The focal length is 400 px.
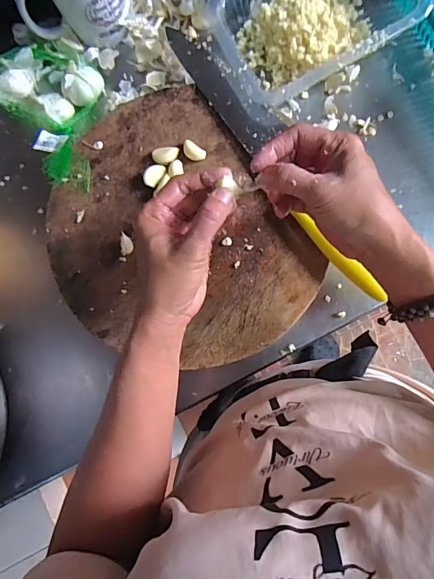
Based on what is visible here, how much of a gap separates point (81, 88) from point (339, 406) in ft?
1.37

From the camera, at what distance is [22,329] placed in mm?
465

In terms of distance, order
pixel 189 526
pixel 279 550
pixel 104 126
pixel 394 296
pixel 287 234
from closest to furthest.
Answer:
pixel 279 550
pixel 189 526
pixel 394 296
pixel 287 234
pixel 104 126

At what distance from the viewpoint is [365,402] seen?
1.039 ft

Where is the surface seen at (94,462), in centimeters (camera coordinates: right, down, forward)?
(-9.0, 12.9, 30.8)

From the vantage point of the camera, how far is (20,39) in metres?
0.48

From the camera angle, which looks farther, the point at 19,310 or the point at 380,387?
the point at 19,310

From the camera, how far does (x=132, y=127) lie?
0.44 meters

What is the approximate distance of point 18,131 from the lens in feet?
1.58

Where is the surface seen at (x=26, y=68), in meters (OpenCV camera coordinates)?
(-0.206, -0.241, 0.452)

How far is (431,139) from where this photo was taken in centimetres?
41.6

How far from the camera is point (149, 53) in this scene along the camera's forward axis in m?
0.46

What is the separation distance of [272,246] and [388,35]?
0.23 metres

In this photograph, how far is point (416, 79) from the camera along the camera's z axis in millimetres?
424

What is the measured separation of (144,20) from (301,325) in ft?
1.27

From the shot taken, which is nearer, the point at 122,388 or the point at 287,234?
the point at 122,388

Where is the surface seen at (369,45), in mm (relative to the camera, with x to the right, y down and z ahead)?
(149, -236, 379)

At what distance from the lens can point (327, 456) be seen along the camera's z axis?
268 mm

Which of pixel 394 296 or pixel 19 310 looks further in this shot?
pixel 19 310

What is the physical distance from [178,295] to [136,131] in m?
0.23

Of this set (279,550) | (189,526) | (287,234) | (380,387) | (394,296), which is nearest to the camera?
(279,550)

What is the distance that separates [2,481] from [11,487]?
1.0 centimetres

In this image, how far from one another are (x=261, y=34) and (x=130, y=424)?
1.393ft
